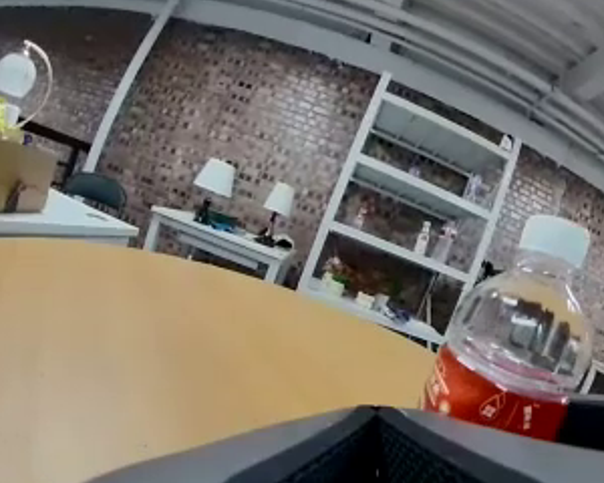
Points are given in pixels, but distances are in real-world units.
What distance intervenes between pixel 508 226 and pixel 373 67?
70.36 inches

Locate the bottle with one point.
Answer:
(518, 347)

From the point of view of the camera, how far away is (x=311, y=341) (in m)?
0.570

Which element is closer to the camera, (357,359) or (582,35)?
(357,359)

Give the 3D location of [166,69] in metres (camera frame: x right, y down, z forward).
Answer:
(-1.272, -1.536, 2.546)

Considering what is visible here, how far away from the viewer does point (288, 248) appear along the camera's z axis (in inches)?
82.20

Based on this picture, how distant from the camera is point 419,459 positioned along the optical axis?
72 mm

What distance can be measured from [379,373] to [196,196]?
2306 millimetres

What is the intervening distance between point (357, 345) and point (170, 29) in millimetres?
3265

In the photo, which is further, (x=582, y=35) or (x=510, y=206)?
(x=510, y=206)

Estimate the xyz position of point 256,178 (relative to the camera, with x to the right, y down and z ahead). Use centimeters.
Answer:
(-36.6, -50.3, 243.5)

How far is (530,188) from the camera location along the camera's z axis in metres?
2.137

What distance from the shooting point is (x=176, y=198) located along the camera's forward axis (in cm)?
250.4

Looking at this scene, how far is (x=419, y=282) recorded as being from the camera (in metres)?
2.269

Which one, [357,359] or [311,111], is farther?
[311,111]

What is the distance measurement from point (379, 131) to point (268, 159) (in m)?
0.903

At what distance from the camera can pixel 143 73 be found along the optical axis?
2566 mm

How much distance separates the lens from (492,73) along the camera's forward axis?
1.845 m
